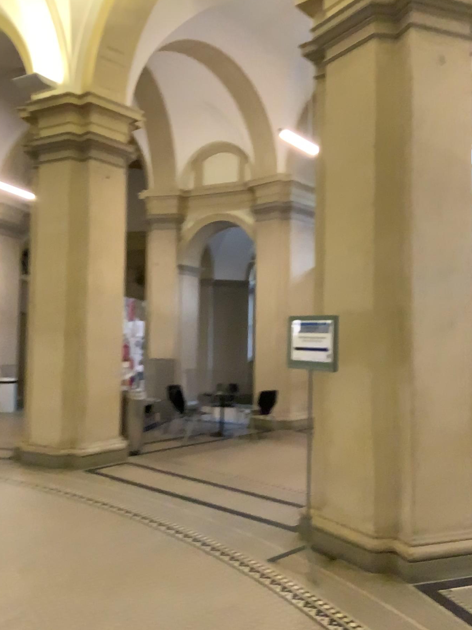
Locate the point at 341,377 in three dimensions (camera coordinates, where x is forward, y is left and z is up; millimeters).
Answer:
(4464, -835, -490)

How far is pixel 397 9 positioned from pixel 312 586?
4.16 meters

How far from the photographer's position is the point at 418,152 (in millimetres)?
4119

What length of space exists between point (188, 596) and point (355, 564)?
49.3 inches

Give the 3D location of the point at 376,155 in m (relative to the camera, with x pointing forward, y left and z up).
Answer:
(4.24, -1.06, 1.20)

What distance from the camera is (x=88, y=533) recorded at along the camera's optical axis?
4.58 metres

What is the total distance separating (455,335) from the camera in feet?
13.7

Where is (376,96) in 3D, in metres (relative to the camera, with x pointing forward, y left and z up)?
(4.28, -1.07, 1.65)

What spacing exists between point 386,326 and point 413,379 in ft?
1.39

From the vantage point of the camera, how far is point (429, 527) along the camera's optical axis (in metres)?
4.03

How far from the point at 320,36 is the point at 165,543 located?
4267 millimetres

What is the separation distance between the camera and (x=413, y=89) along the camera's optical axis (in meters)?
4.14

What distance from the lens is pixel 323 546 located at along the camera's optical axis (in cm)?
436

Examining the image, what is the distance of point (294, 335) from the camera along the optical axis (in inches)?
167

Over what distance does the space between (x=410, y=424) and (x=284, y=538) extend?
1424 millimetres

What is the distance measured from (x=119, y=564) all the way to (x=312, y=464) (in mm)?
1705

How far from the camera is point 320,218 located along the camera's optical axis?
4.75m

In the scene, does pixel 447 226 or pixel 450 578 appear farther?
pixel 447 226

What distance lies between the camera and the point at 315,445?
15.5ft
